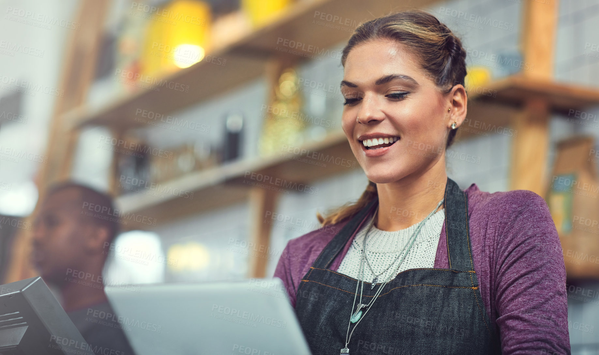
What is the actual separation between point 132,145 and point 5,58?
4.92 feet

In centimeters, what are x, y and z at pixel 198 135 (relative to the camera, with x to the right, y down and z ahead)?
(-58, -24, 349)

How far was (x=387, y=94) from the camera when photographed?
1290 millimetres

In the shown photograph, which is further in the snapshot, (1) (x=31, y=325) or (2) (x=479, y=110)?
(2) (x=479, y=110)

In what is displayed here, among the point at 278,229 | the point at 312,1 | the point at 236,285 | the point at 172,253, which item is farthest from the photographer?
the point at 172,253

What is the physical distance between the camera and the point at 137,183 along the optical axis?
11.2 feet

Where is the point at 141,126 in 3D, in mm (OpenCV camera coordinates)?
(-950, -306, 3668)

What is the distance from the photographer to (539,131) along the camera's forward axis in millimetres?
1729

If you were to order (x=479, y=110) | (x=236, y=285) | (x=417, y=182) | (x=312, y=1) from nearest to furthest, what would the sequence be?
(x=236, y=285) < (x=417, y=182) < (x=479, y=110) < (x=312, y=1)

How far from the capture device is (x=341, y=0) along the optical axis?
85.7 inches

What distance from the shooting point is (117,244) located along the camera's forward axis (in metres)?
2.91

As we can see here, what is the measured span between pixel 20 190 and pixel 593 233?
3.63 m

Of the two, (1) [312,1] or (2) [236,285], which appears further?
(1) [312,1]

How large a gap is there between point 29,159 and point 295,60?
2380 mm

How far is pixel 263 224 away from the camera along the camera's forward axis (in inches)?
102

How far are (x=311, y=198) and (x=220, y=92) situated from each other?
2.91 feet

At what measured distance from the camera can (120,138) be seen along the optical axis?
365 cm

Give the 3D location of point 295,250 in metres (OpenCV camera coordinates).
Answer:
(-0.01, 0.18, 1.52)

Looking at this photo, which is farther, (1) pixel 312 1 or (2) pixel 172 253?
(2) pixel 172 253

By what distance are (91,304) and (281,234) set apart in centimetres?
94

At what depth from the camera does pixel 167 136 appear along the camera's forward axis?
12.1 ft

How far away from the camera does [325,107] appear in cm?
240

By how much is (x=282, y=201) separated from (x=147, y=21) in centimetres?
141
